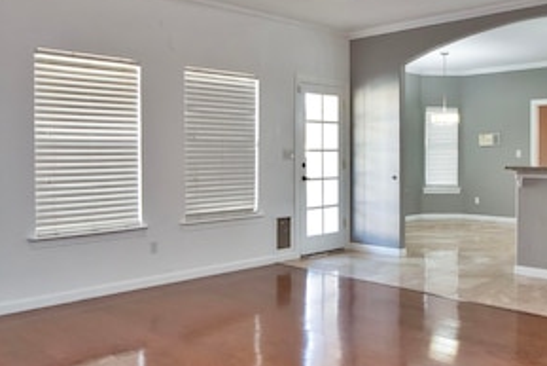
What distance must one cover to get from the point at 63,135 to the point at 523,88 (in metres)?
7.54

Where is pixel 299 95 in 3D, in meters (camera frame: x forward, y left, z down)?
(6.72, -0.33, -1.01)

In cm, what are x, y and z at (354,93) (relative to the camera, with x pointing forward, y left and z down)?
(726, -104, -112)

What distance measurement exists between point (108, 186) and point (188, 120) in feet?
3.29

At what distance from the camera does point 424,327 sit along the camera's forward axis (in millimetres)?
4147

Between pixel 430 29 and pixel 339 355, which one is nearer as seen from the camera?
pixel 339 355

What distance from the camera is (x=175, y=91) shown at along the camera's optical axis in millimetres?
5673

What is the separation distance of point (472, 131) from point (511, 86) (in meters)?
1.08

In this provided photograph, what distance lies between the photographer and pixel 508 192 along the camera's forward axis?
9714 mm

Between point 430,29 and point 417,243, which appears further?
point 417,243

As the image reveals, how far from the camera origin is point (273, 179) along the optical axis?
6518 mm

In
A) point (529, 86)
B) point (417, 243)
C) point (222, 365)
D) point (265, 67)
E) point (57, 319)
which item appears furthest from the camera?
point (529, 86)

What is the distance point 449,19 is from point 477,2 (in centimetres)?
57

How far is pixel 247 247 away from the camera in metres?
6.33

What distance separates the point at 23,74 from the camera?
4.80 metres

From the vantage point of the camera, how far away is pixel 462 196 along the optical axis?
10441 millimetres

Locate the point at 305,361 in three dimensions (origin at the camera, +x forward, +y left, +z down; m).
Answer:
(3.58, -0.21, 1.07)

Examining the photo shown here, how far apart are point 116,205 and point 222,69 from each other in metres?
1.72

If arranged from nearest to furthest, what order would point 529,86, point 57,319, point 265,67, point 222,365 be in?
point 222,365, point 57,319, point 265,67, point 529,86

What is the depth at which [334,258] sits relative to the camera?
675 centimetres

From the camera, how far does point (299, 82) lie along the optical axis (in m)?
6.70

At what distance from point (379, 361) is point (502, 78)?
7691 millimetres

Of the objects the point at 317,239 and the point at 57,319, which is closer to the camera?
the point at 57,319
